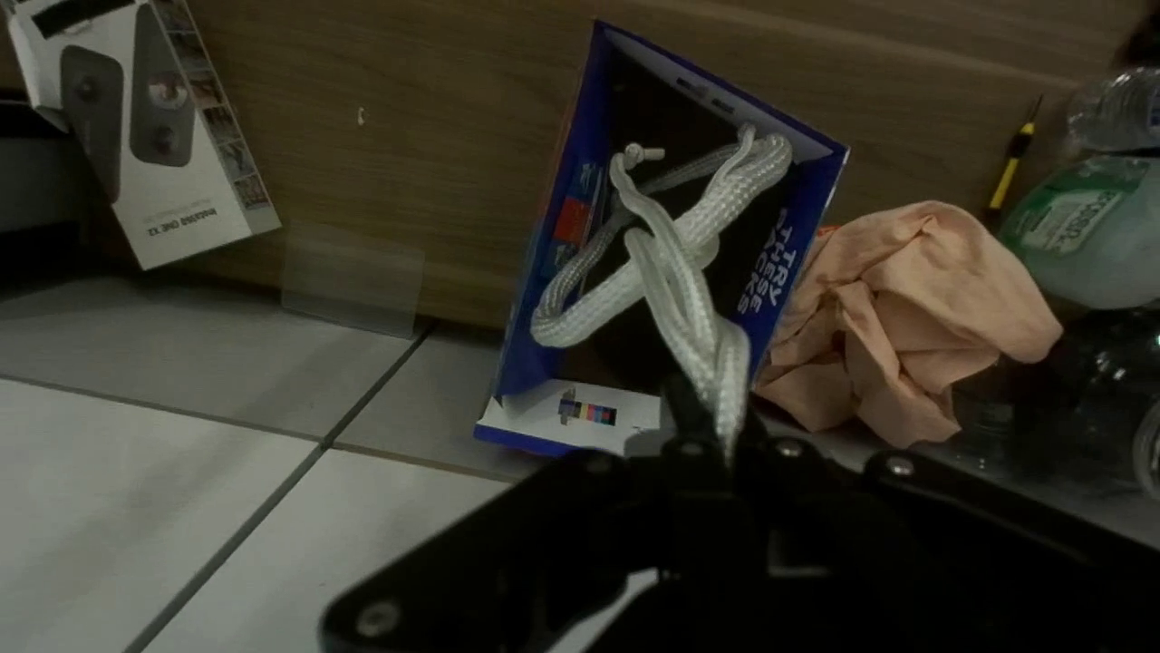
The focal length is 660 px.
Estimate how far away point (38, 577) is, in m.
0.291
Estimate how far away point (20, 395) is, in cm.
42.5
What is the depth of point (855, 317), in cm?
57.6
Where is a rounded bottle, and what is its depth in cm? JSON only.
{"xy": [1077, 225], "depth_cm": 52.9}
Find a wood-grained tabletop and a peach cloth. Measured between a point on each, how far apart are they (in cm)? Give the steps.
Wood-grained tabletop: pixel (389, 82), depth ~ 60.7 cm
Peach cloth: pixel (905, 317), depth ~ 55.7 cm
Gap in the image plane ~ 49.7 cm
Depth gap = 60.7 - 55.7 = 5.0 cm
Straight-line distance = sqrt(gap in the image plane**2 + depth gap**2) = sqrt(49.7**2 + 5.0**2) = 50.0 cm
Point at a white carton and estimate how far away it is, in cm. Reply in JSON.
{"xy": [159, 145], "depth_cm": 57.0}
